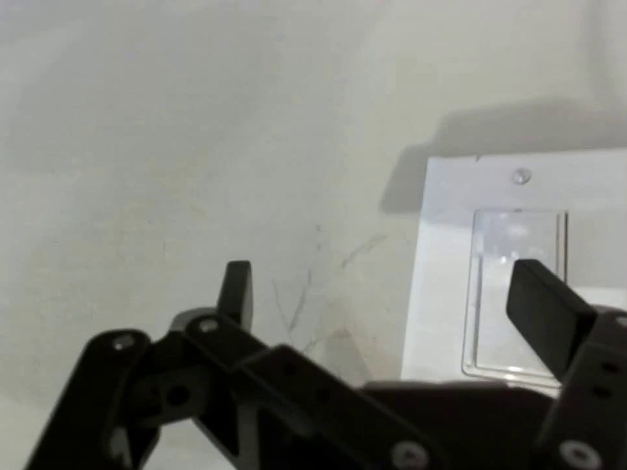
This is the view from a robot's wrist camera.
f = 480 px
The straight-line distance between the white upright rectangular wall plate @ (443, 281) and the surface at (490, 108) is 3 in.
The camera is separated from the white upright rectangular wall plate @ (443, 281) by 8 in.
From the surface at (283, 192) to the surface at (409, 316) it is 4 in.
